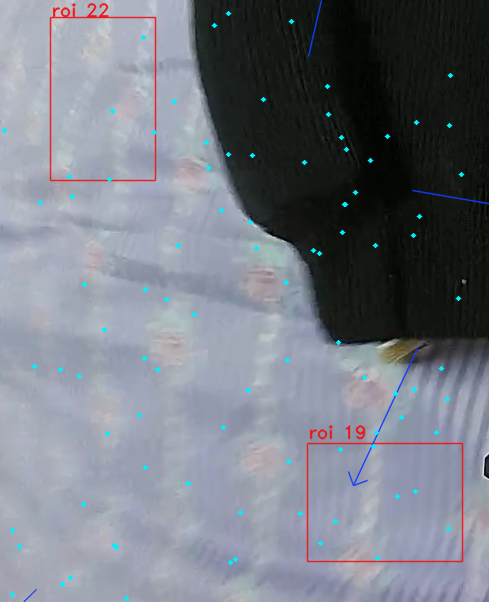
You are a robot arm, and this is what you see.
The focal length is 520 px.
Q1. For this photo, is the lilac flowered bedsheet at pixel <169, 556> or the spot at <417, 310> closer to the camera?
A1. The spot at <417, 310>

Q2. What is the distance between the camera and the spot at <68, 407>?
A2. 12.5 in

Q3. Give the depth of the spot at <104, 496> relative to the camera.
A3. 12.0 in

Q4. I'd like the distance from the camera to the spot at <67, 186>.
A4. 11.9 in

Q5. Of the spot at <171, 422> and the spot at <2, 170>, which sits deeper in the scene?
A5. The spot at <2, 170>

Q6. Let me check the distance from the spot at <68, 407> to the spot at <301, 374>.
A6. 6.9 in

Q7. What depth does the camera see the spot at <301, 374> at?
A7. 8.4 in

